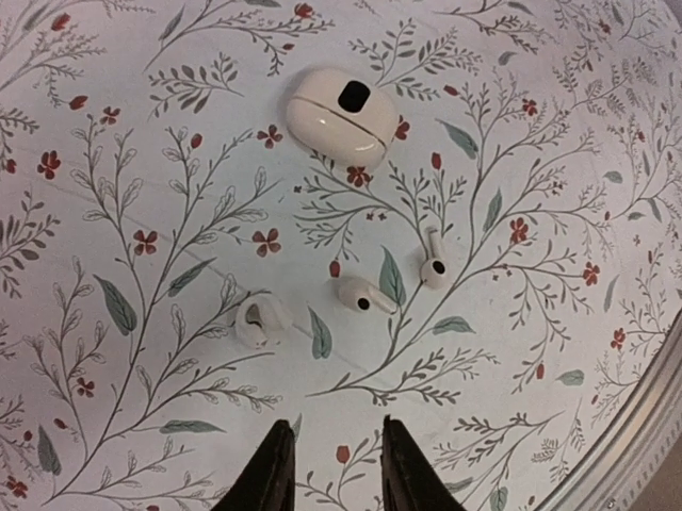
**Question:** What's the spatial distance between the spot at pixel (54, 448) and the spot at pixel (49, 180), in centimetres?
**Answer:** 15.5

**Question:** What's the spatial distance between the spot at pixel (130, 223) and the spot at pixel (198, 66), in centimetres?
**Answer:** 9.3

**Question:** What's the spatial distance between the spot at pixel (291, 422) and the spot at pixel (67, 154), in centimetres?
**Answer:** 18.9

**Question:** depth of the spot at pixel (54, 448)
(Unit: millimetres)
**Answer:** 145

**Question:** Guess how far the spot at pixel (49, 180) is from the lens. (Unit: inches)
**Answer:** 6.1

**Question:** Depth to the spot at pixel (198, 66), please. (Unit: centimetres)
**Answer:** 17.4

